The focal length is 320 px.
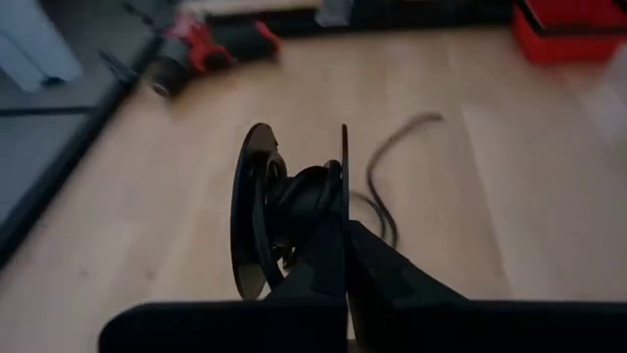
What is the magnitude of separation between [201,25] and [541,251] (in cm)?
51.1

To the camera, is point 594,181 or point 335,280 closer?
point 335,280

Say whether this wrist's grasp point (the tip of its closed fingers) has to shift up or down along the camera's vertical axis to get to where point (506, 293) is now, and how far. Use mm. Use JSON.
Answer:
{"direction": "down", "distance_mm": 70}

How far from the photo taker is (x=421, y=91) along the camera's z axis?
0.41 meters

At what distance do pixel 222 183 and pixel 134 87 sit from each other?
0.27 metres

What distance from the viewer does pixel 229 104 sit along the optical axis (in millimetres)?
435

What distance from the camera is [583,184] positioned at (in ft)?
0.97

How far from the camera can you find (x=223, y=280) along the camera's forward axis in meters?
0.28

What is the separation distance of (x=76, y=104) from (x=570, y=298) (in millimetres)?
2347

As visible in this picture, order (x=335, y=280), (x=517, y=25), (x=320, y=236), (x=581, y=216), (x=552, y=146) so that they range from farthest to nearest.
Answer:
(x=517, y=25), (x=552, y=146), (x=581, y=216), (x=320, y=236), (x=335, y=280)

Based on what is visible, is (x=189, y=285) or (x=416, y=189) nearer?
(x=189, y=285)

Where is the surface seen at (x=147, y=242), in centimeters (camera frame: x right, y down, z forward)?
(-16.7, 6.3, 31.4)

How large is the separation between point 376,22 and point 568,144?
319mm

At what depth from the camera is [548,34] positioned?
378 millimetres

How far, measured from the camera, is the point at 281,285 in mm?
63

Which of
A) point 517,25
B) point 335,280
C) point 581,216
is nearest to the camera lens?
point 335,280

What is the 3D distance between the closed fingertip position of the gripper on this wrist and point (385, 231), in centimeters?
19.1

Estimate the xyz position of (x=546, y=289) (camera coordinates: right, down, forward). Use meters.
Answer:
(0.179, 0.086, 0.243)

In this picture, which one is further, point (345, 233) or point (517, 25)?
point (517, 25)

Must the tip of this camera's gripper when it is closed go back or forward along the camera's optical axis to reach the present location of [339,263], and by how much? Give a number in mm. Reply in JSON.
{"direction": "back", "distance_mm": 37}

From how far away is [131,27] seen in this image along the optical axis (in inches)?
95.31

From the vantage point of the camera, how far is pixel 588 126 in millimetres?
337

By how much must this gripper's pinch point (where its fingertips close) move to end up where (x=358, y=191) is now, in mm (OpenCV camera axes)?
(33, -7, 212)

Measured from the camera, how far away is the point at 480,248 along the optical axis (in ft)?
0.89

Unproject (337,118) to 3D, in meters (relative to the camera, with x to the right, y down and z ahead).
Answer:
(0.027, -0.075, 0.392)

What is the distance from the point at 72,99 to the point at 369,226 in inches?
89.16

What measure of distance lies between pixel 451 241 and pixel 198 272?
0.23 metres
